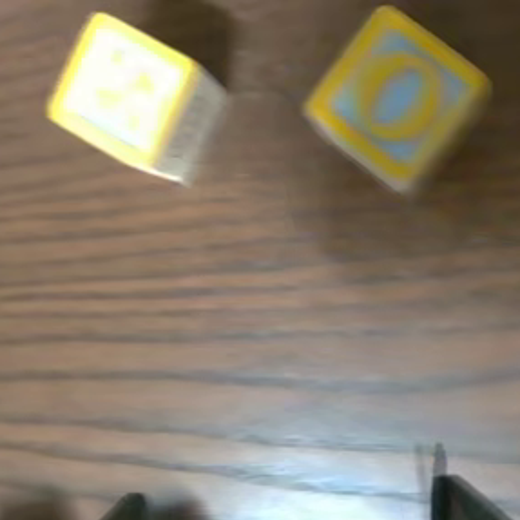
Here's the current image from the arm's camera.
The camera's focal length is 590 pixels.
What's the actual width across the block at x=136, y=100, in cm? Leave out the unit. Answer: 4.1
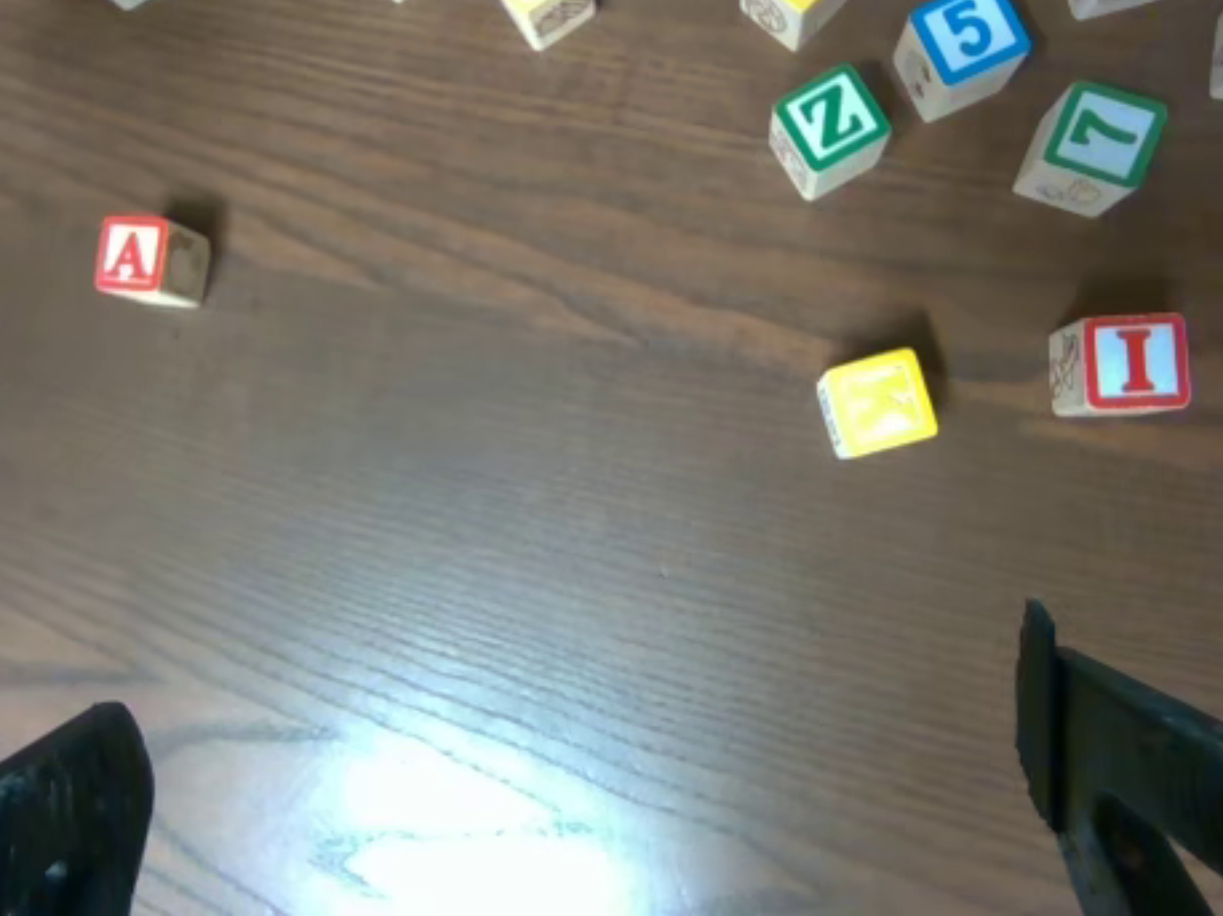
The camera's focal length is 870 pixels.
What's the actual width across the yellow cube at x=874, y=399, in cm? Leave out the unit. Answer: 3.2
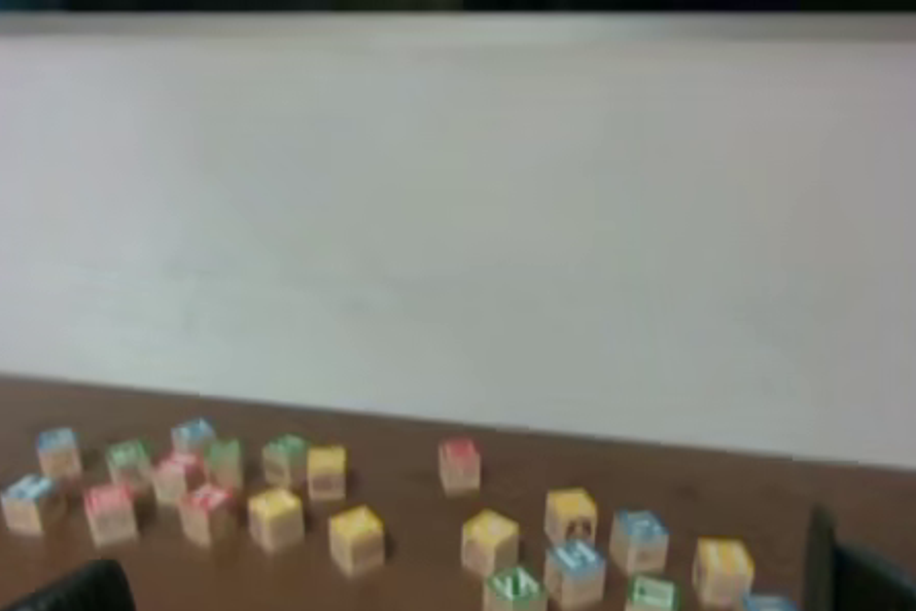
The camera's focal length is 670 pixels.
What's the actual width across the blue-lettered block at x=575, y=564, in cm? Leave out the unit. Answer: 3.9
